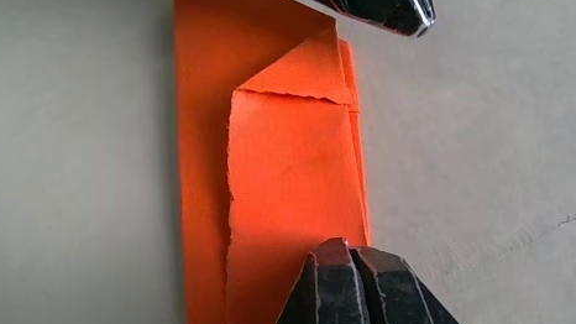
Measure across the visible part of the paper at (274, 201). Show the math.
Real size ~ 4.4 cm
Edge pixels: (181, 206), (364, 198)
Size in pixels = sqrt((364 - 181)**2 + (206 - 198)**2) = 183 px
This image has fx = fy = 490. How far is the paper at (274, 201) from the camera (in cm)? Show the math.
Depth = focal length * real size / size in pixels = 490 * 4.4 / 183 = 11.8 cm
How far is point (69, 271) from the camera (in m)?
0.11
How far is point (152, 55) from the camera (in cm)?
14.2
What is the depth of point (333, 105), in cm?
12.4
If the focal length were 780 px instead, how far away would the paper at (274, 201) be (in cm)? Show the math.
Depth = focal length * real size / size in pixels = 780 * 4.4 / 183 = 18.8 cm
